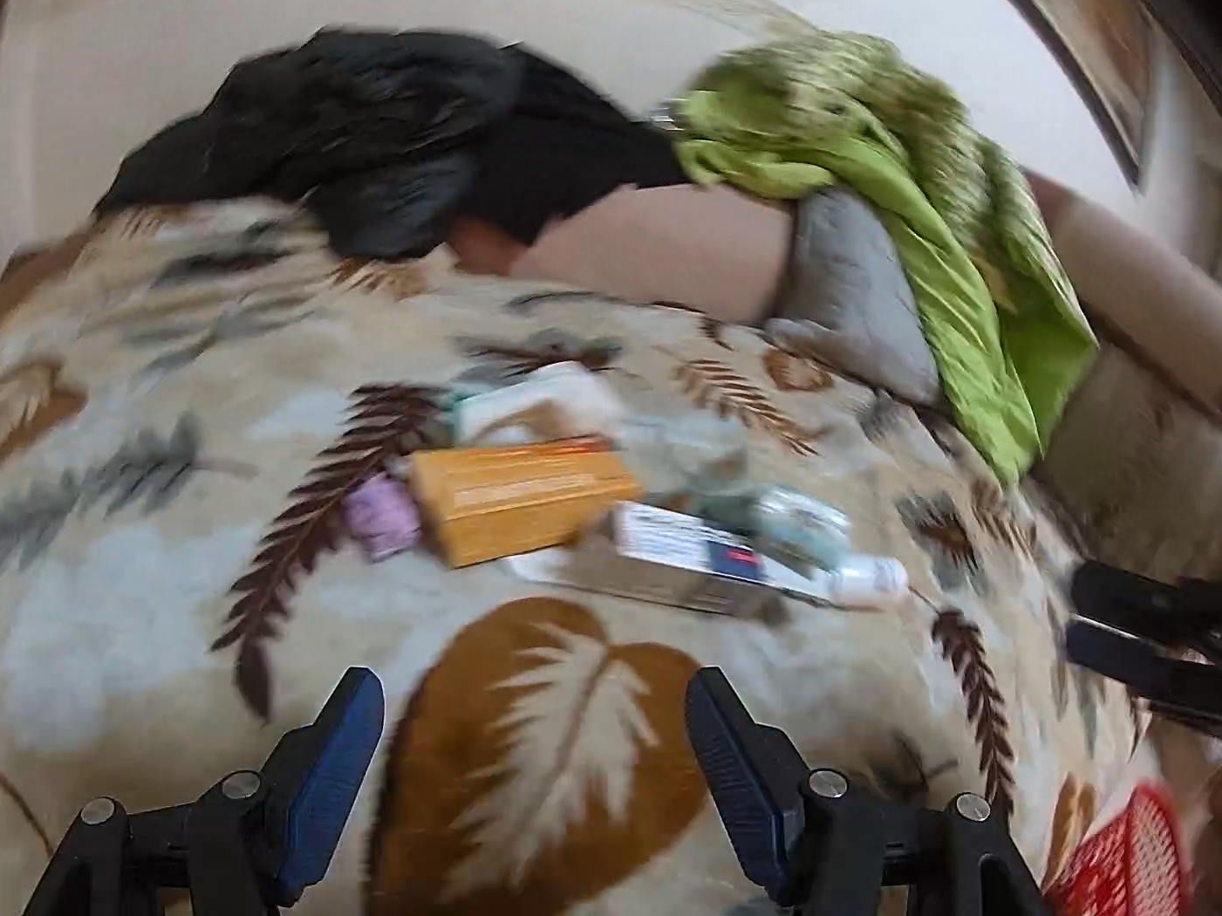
> left or right: which way does the orange box @ x=525, y=499 go to reach the white tube?
right
> For the green cloth @ x=929, y=181, the stationary target, which direction must the orange box @ x=525, y=499 be moved horizontally in the image?
right
> From the black garment @ x=382, y=138 to the orange box @ x=525, y=499: what is the 3D move in camera-relative left/right, up/down and forward/back? No need to be exact.
right 16 cm, down 40 cm and back 21 cm
> Which way, left or right, should the grey pillow @ x=851, y=293 be dragged across the image to reach the small purple wad?
left
